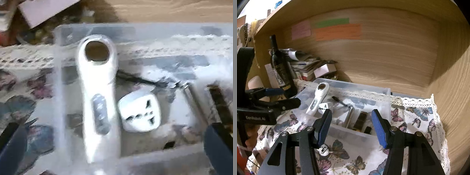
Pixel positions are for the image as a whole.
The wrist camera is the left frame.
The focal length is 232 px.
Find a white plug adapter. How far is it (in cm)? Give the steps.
Location: (139, 113)
Opposite edges: (120, 116), (160, 106)
Apparent size = sqrt((160 - 120)^2 + (116 - 106)^2) = 41 px
Actual size ≈ 4.0 cm
Depth = focal length * actual size / apparent size = 232 * 4.0 / 41 = 22.6 cm
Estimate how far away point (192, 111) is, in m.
0.266
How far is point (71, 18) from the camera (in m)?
0.299
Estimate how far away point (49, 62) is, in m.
0.271
